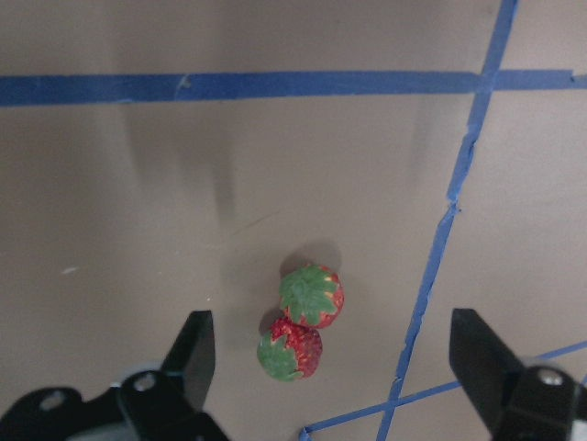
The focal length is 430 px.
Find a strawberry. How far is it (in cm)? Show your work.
Position in the image: (290, 348)
Endpoints: (261, 340), (317, 363)
Span in pixels = sqrt((317 - 261)**2 + (363 - 340)**2) = 61 px
Physical span ~ 3.1 cm
Depth = focal length * physical span / span in pixels = 430 * 3.1 / 61 = 21.9 cm
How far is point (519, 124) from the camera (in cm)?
22.1
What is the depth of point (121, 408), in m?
0.093
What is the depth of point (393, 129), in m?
0.194
